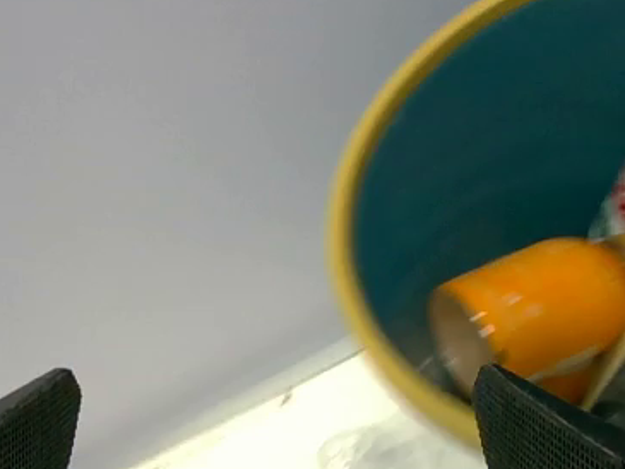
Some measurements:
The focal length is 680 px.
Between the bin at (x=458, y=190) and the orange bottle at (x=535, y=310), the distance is 8.4 cm.
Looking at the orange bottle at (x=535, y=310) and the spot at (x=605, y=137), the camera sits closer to the orange bottle at (x=535, y=310).
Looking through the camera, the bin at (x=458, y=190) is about 37.2 cm away.
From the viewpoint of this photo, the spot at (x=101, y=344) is 57.4 cm away.
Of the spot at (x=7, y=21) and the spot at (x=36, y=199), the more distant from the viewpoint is the spot at (x=36, y=199).
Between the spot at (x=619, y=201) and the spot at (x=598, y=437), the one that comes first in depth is the spot at (x=598, y=437).
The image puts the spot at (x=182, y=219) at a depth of 50.2 cm.
